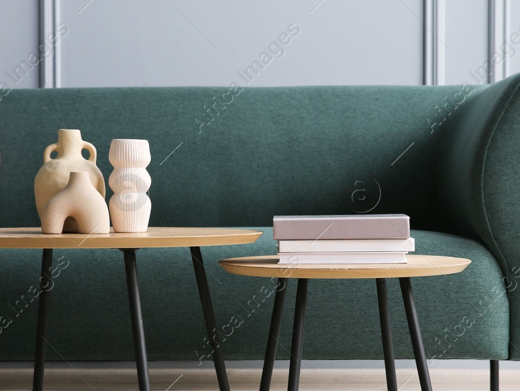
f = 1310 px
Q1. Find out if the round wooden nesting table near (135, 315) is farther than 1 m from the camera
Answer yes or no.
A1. Yes

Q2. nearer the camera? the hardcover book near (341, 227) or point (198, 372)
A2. hardcover book near (341, 227)

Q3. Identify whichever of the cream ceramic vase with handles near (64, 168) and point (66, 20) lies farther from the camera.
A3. point (66, 20)

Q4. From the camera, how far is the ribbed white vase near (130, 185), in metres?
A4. 2.30

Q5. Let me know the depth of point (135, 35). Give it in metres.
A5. 3.76

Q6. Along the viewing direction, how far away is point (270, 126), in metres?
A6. 3.36

